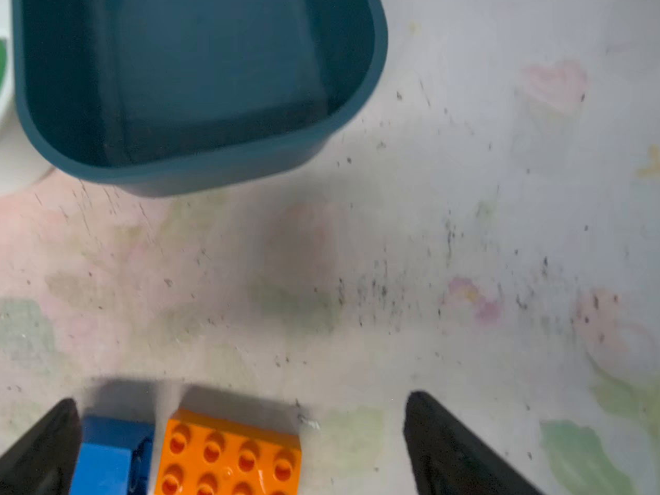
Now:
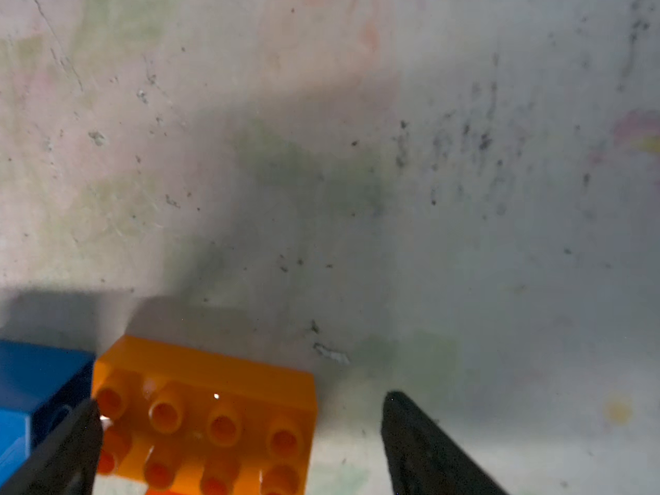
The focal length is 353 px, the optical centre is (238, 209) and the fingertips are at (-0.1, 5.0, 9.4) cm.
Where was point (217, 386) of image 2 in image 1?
[241, 437]
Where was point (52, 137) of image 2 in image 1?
[141, 281]
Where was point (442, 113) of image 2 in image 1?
[360, 275]
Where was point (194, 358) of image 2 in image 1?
[224, 424]
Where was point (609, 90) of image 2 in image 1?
[442, 266]
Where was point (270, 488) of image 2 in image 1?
out of view
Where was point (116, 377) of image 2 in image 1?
[180, 429]
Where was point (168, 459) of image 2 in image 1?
[211, 487]
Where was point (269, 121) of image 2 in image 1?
[268, 276]
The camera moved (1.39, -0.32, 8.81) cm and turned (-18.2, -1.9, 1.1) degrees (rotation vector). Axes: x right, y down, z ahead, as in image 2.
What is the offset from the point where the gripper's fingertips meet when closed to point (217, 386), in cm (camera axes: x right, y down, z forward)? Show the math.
Same point in image 1: (241, 437)
Lens distortion: small, but non-square pixels can throw off triangulation
Depth ≈ 9.6 cm
Right of the camera ≈ -0.6 cm
Down from the camera ≈ 4.5 cm
Offset = (right, down, depth) - fingertips = (-0.6, 4.5, 9.6) - (-0.1, 5.0, 9.4) = (-0.5, -0.5, 0.2) cm
Would the fingertips close on that exact spot? yes
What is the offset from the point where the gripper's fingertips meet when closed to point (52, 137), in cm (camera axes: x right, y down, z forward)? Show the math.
Same point in image 1: (141, 281)
Lens distortion: small
Corrected for the turn = (141, 281) rotated by (18.2, 1.9, -1.1) degrees = (155, 169)
Parallax in x = 155 - 52 = 103 px
Pixels from centre = 155 - 238 = -83 px
Depth = (focal length × move right - pixels from centre × move ahead) / parallax = (353 × 1.39 - (-83) × 8.81) / 103 = (490.67 - (-731.23)) / 103 = 1221.9 / 103 = 11.9 cm
Right of the camera = (x - centre x) × depth / focal length = (52 - 238) × 11.9 / 353 = -6.3 cm
Down from the camera = (y - centre y) × depth / focal length = (137 - 209) × 11.9 / 353 = -2.4 cm
Offset = (right, down, depth) - fingertips = (-6.3, -2.4, 11.9) - (-0.1, 5.0, 9.4) = (-6.2, -7.4, 2.5) cm
Would the fingertips close on that exact spot? no
